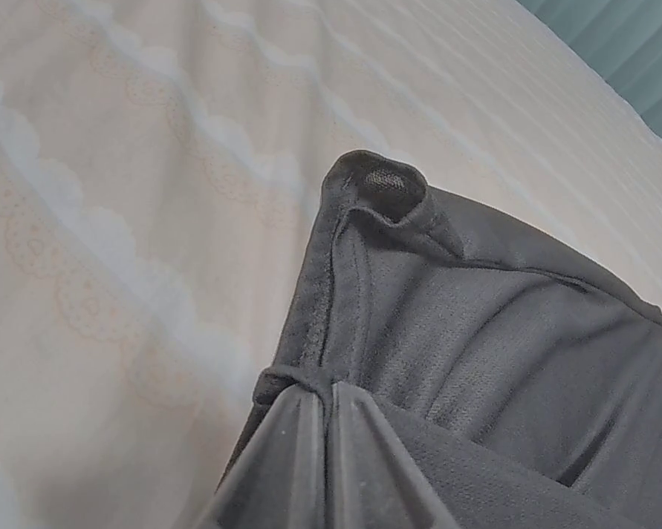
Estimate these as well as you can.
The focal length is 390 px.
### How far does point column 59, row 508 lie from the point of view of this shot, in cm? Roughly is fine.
8 cm

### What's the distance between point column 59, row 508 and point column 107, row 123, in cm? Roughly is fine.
14 cm

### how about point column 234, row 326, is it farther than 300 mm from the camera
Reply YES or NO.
NO

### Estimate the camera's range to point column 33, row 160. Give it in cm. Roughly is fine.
12 cm

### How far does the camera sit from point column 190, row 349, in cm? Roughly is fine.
12 cm

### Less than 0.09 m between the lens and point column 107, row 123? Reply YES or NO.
NO

